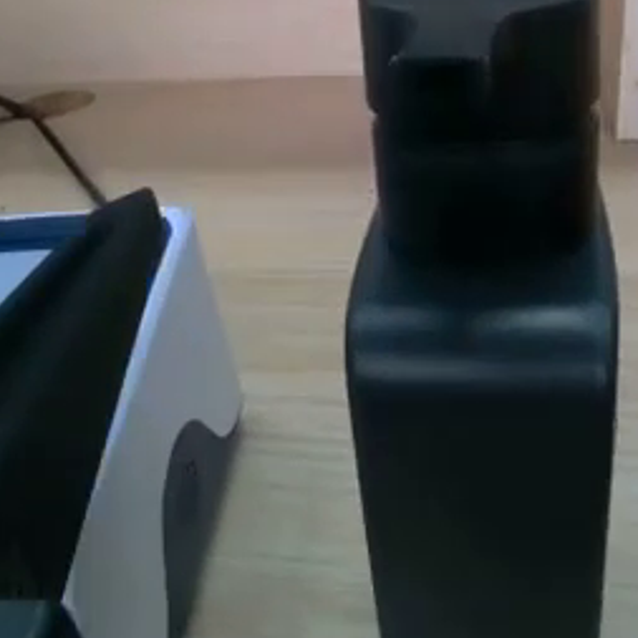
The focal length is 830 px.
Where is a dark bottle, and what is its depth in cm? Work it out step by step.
Pixel: (480, 422)
Edges: (349, 311), (616, 311)
Size in pixels = 616 − 349 = 267 px
True size ≈ 3.1 cm
Distance = focal length × true size ÷ size in pixels = 830 × 3.1 ÷ 267 = 9.6 cm
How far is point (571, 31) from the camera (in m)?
0.08
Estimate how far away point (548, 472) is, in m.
0.10
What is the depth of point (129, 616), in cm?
15.0
